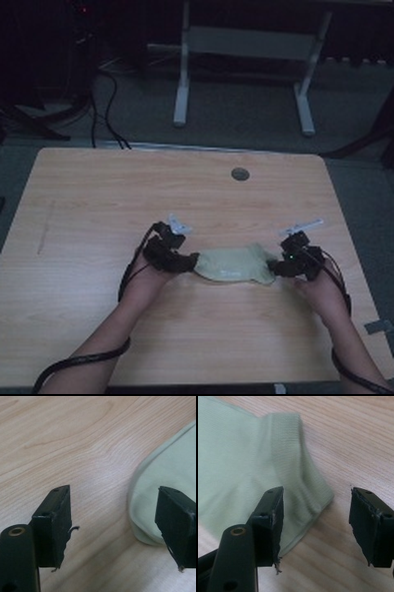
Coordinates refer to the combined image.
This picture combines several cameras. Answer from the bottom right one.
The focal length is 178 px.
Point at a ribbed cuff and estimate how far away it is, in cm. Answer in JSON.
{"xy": [290, 457], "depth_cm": 12.4}
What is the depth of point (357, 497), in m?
0.088
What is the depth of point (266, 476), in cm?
10.8
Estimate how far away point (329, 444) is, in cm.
13.1
